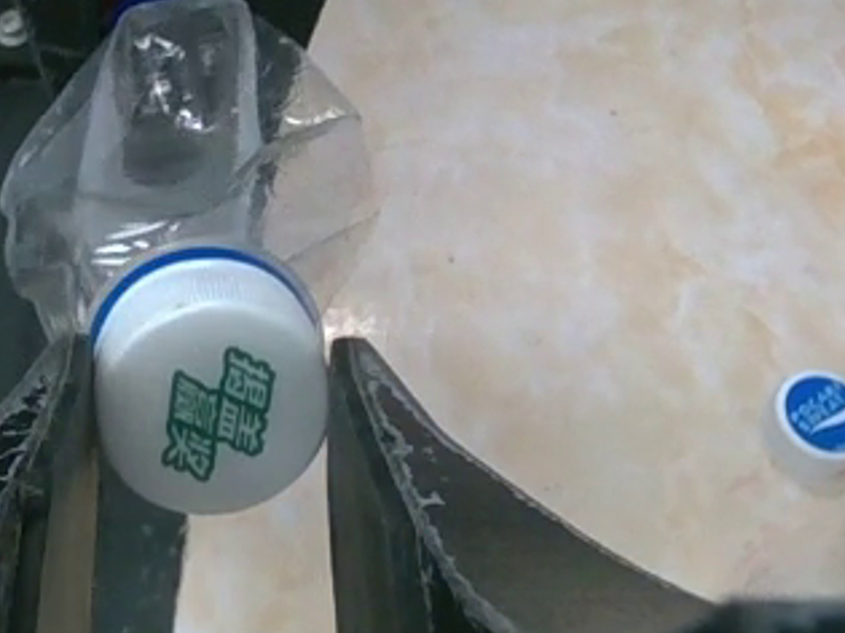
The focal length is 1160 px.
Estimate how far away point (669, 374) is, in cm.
37.2
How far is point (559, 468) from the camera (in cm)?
35.6
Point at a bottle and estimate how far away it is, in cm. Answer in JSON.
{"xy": [183, 194], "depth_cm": 18.3}
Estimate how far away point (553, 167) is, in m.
0.414
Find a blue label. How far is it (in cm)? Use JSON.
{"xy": [824, 409], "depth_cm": 34.9}
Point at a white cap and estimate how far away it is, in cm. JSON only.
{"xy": [207, 328], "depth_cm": 13.7}
